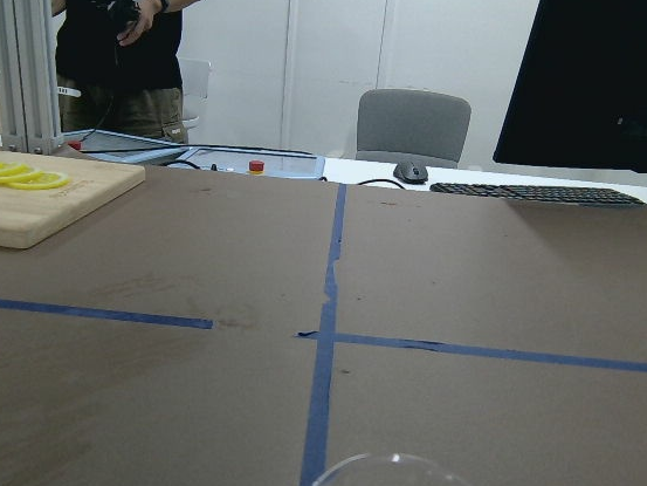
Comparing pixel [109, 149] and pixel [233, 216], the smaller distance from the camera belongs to pixel [233, 216].
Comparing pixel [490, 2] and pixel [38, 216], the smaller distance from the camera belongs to pixel [38, 216].
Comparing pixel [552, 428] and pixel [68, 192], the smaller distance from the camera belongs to pixel [552, 428].
